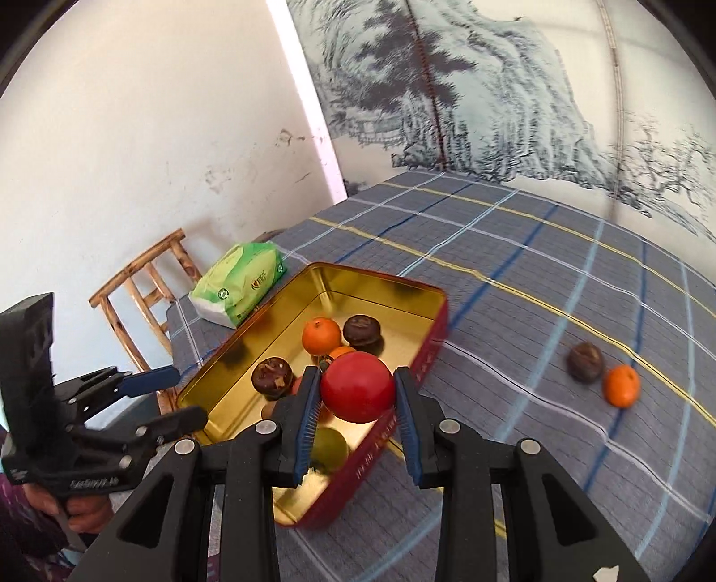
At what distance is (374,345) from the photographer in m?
0.28

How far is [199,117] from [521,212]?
1012 millimetres

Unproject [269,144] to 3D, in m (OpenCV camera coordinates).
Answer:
(-0.336, -0.615, 0.898)

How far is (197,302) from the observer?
1.144 ft

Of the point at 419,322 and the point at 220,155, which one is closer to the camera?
the point at 419,322

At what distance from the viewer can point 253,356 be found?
29.5 centimetres

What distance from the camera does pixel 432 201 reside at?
1.692 ft

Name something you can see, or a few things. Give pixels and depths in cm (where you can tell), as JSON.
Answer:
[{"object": "dark fruit", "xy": [584, 361], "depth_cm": 17.9}, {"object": "gold tin", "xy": [428, 354], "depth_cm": 22.5}, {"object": "orange", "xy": [621, 385]}, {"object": "red fruit", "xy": [357, 386], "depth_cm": 10.5}]

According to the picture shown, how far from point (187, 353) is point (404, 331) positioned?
0.30 metres

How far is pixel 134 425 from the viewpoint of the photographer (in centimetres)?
11.1

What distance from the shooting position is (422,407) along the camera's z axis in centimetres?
9.0

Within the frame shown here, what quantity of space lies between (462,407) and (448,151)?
710mm

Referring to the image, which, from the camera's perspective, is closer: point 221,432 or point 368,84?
point 221,432

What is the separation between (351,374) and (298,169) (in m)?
1.11

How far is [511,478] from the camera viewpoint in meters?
0.06

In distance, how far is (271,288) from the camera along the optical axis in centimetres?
40.4

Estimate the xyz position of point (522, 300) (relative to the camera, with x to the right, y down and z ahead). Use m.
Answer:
(0.191, -0.005, 0.276)

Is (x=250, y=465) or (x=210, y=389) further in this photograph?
(x=210, y=389)
